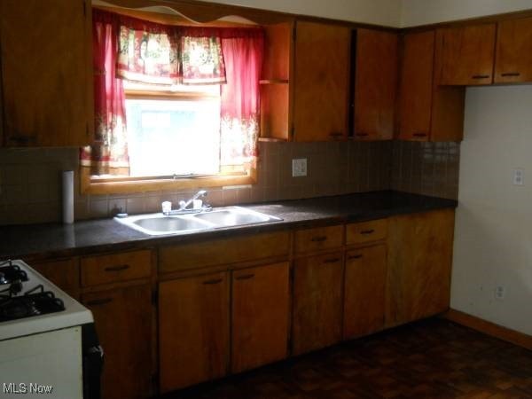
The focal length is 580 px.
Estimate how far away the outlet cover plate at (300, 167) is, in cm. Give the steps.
Endpoints: (299, 158), (299, 177)
Actual span: about 13.1 cm
Span in the image = 177 - 158 = 19 px
Depth = focal length * actual span / span in the image = 580 * 13.1 / 19 = 399.9 cm
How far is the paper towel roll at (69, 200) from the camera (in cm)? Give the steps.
Endpoints: (68, 170), (68, 224)
Actual span: about 28.3 cm
Span in the image = 224 - 170 = 54 px
Depth = focal length * actual span / span in the image = 580 * 28.3 / 54 = 304.0 cm
